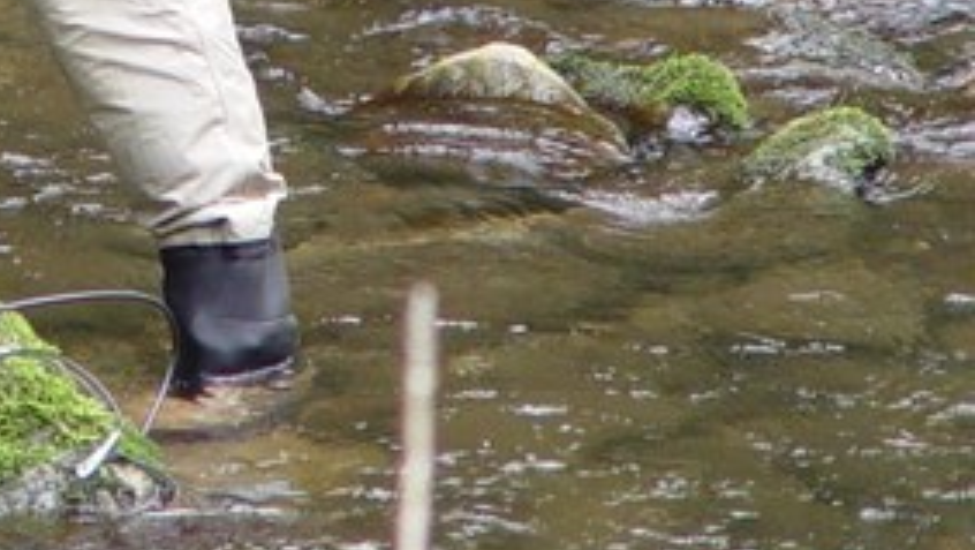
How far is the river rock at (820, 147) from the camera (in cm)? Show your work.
Opposite edges: (757, 142), (893, 159)
Actual size ≈ 21.4 cm
Size in the image = √((893 - 757)² + (159 - 142)²) = 137 px
Focal length ≈ 6170 px
Depth = focal length · actual size / size in the image = 6170 · 21.4 / 137 = 963.8 cm
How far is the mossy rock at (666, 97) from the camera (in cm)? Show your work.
Opposite edges: (575, 87), (746, 92)
Actual size ≈ 28.4 cm
Size in the image = √((746 - 575)² + (92 - 87)²) = 171 px
Depth = focal length · actual size / size in the image = 6170 · 28.4 / 171 = 1024.7 cm
